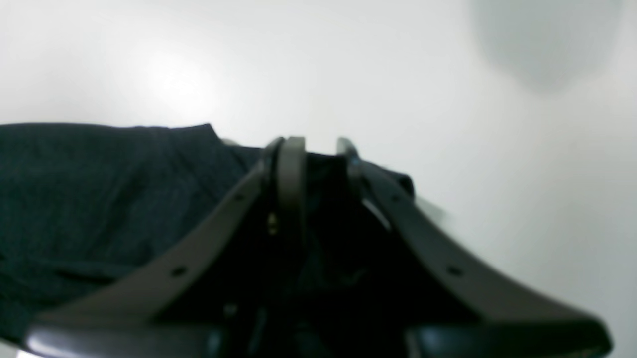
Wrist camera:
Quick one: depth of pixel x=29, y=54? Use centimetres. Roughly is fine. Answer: 18 cm
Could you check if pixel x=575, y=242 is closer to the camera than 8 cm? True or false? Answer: false
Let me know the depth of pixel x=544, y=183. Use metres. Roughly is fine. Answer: 0.14 m
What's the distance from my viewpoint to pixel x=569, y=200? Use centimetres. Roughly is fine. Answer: 13 cm
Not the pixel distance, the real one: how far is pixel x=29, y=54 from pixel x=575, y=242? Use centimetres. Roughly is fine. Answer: 35 cm
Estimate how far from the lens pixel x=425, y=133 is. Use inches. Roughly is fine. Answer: 6 in
